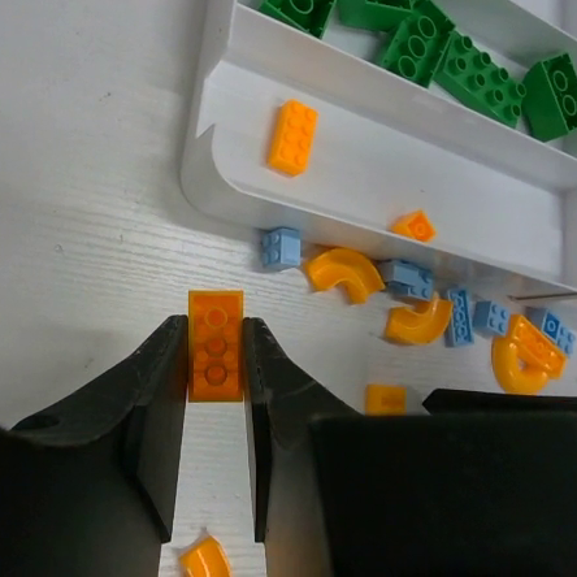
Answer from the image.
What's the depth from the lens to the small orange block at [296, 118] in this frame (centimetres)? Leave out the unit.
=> 23.8
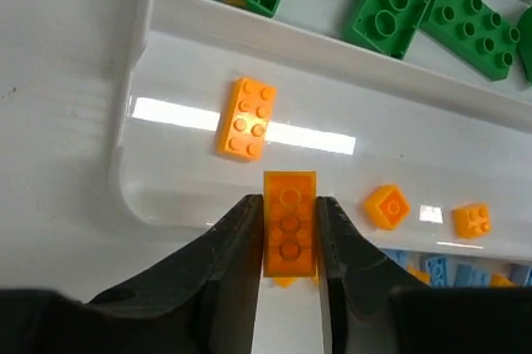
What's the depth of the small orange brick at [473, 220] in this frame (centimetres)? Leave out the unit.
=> 26.0
